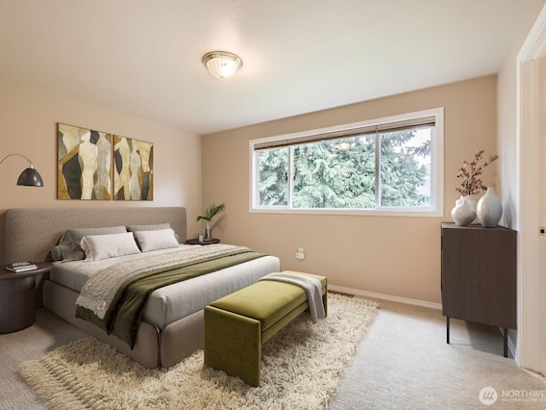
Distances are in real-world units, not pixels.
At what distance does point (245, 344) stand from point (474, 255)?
77.9 inches

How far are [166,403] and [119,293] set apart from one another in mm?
910

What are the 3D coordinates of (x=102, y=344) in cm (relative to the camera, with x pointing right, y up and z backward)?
(-144, -117, -216)

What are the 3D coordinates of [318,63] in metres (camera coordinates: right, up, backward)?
(0.43, 1.36, -2.56)

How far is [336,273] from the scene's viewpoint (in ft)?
12.4

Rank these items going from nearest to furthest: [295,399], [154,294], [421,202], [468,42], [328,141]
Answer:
[295,399], [154,294], [468,42], [421,202], [328,141]

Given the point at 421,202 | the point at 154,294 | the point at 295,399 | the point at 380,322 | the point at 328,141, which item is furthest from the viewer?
the point at 328,141

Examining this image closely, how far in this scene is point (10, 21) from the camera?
73.6 inches

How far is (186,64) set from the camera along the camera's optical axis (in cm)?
252

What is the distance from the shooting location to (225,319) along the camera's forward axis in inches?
70.8

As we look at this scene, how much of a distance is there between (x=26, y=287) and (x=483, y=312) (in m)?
4.12

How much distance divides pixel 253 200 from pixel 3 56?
337cm

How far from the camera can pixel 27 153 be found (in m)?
2.90

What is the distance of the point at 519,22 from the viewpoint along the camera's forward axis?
6.86ft

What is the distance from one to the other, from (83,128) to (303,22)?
3.08 metres

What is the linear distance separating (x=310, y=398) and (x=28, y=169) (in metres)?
3.06

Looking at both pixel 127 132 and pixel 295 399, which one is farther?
pixel 127 132

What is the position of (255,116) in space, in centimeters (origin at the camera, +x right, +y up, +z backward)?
(-29, 138, -413)

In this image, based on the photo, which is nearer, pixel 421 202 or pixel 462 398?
pixel 462 398

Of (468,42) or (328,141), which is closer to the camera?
(468,42)

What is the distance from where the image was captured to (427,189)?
3302 mm

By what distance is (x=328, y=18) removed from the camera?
1960 millimetres

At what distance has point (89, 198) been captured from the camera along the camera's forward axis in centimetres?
347
